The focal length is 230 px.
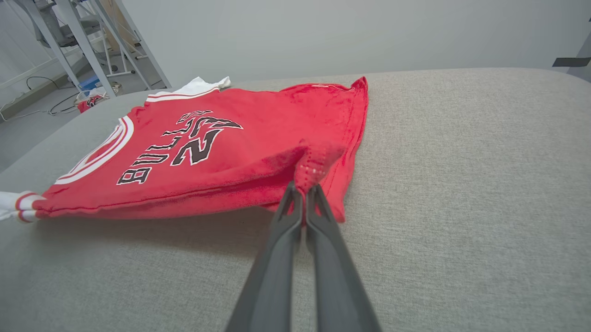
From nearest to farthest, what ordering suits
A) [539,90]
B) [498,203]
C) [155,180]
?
[498,203]
[155,180]
[539,90]

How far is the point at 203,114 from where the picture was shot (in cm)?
34.6

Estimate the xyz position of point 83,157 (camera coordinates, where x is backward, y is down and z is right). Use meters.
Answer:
(-0.375, -0.014, -0.363)

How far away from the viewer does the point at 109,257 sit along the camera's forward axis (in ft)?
0.76

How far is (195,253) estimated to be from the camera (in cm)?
21.2

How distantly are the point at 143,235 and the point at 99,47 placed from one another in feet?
10.62

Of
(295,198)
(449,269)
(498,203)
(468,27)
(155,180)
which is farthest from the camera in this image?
(468,27)

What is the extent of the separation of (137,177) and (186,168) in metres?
0.07

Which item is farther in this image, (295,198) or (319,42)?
(319,42)

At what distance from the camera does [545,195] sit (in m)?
0.18

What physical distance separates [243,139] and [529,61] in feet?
2.18

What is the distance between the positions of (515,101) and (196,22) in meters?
0.76

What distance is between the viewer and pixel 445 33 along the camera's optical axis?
1.623 feet

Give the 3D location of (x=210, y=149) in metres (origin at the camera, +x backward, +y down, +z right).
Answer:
(-0.247, -0.017, -0.093)

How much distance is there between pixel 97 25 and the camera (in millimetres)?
2098

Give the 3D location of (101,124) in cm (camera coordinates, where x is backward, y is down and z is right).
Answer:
(-46.3, -8.5, -40.7)

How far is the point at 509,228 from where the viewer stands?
0.563 feet

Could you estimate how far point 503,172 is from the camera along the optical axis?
0.669 ft

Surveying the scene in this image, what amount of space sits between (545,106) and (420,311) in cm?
30.1

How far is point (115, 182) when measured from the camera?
0.27 metres

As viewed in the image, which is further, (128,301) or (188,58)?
(188,58)

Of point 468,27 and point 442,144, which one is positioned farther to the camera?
point 468,27

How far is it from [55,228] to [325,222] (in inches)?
15.22
